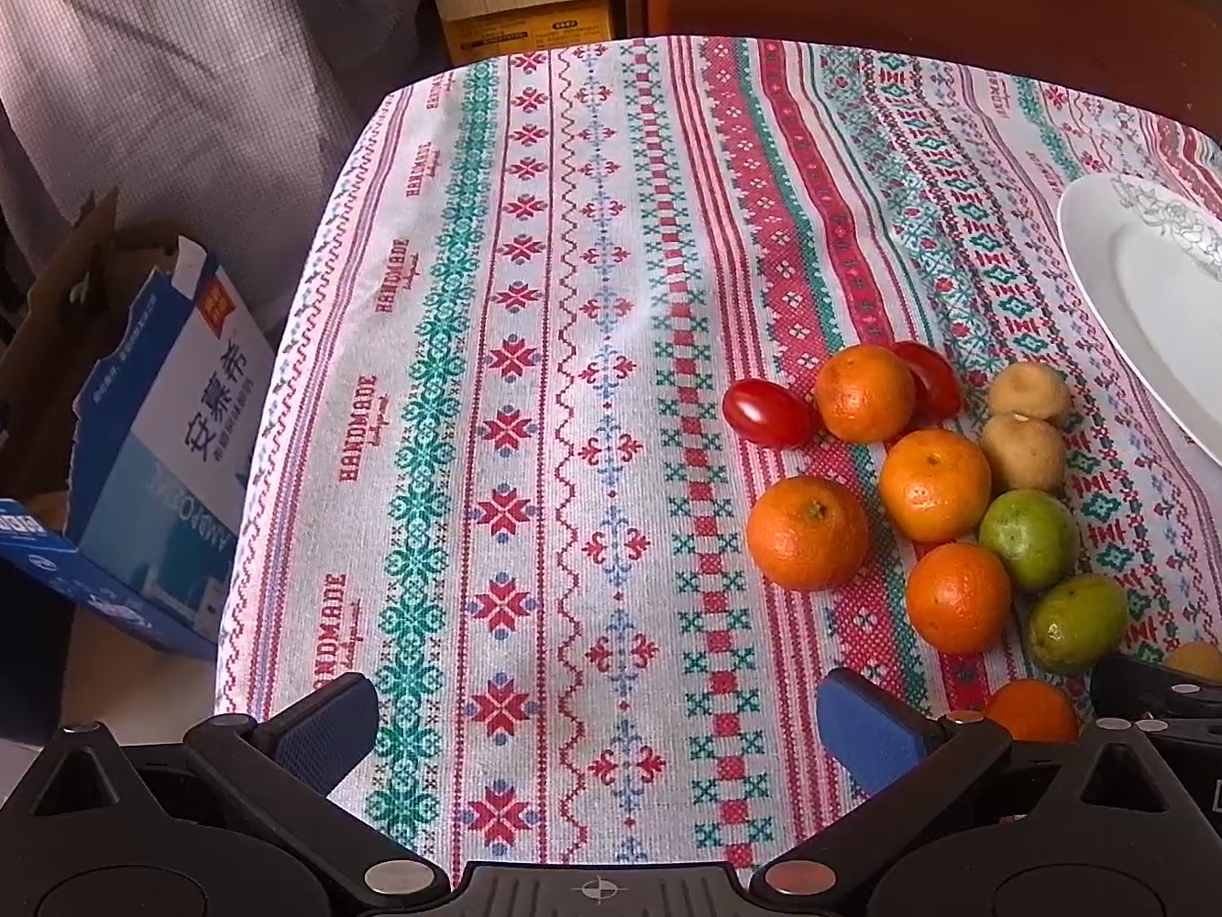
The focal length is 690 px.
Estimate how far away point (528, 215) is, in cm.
26.4
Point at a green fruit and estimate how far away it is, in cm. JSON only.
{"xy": [1025, 527], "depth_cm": 15.9}
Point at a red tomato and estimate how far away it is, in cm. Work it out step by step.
Position in the image: (771, 415)
Edges: (725, 393), (813, 437)
Span in pixels = √((813 - 725)² + (437 - 393)²) = 98 px
Physical span ≈ 3.0 cm
Depth = focal length · physical span / span in pixels = 690 · 3.0 / 98 = 21.1 cm
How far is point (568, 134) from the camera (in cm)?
29.1
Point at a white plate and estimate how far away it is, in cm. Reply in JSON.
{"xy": [1142, 254], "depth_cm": 23.9}
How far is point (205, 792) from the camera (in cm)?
7.8
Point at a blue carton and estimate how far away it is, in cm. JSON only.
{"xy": [98, 461], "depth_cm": 32.3}
